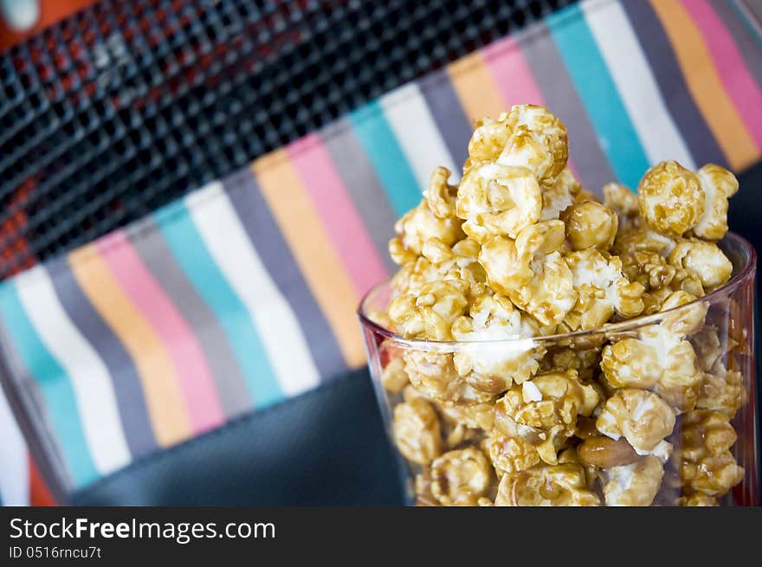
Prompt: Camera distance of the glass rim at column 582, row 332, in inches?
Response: 10.1in from the camera.

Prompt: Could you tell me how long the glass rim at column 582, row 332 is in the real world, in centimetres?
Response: Estimated 8.4cm.

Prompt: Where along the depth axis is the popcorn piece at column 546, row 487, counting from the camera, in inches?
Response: Depth: 10.6in.

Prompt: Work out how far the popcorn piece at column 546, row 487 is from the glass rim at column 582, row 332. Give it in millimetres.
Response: Around 37mm, point to point.

